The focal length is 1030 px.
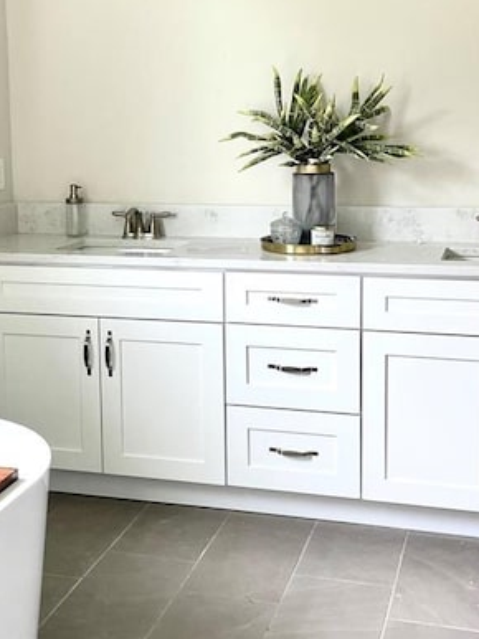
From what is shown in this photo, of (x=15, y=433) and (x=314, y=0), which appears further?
(x=314, y=0)

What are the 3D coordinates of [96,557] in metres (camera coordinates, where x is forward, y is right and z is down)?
(2.99, -0.41, 0.68)

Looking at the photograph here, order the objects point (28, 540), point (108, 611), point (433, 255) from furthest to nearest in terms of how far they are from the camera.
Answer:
point (433, 255)
point (108, 611)
point (28, 540)

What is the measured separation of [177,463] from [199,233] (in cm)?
84

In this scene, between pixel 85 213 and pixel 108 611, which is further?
pixel 85 213

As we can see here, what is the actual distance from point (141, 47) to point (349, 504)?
5.61 feet

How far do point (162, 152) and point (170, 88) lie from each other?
0.76ft

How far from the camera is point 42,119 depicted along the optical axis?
3.74 m

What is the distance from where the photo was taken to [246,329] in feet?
10.4

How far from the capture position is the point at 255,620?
105 inches

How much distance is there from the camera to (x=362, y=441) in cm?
313

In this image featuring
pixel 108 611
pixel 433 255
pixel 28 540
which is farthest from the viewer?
pixel 433 255

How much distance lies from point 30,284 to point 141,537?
867 mm

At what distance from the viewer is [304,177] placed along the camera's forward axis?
10.8 feet

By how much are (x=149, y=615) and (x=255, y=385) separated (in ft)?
2.64

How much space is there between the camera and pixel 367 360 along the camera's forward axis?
3083mm

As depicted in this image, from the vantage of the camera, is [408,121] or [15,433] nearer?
[15,433]

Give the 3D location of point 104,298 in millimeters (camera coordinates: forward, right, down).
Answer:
(3234, -426, -69)

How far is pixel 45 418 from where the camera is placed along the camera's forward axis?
11.0 ft

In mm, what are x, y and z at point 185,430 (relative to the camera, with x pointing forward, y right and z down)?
(3259, -171, 343)

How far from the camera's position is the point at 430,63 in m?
3.37

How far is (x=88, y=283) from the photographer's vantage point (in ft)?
10.6

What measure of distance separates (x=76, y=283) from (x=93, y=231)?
54 centimetres
